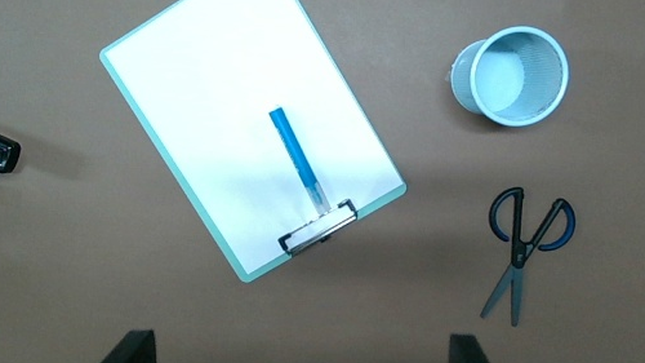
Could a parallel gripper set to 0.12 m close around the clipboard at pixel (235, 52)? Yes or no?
no

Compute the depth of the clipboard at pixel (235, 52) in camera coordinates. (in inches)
21.7 in

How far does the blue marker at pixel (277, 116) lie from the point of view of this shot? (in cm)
54.4 cm

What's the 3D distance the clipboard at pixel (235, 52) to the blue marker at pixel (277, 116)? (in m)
0.087 m

